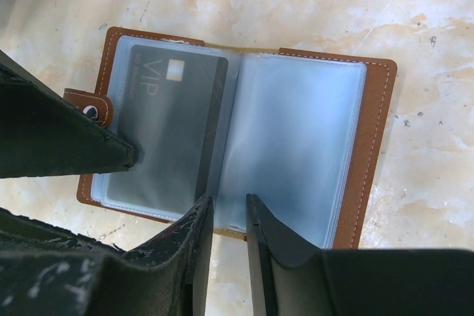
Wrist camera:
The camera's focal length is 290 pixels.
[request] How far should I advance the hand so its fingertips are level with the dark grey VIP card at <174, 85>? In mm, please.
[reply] 51mm more.
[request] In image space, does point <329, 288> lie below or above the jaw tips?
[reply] In the photo, point <329, 288> is below the jaw tips.
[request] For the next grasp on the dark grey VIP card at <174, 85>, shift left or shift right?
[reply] Left, I think.
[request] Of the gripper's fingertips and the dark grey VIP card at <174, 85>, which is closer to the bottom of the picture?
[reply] The gripper's fingertips are nearer the bottom of the picture than the dark grey VIP card at <174, 85>.
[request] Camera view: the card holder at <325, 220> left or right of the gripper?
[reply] Right, no doubt.
